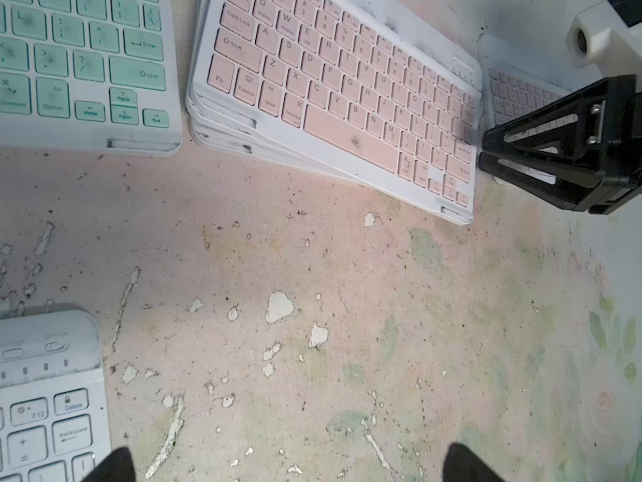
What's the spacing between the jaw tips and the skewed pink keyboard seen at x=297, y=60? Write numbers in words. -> Two hundred thirteen millimetres.
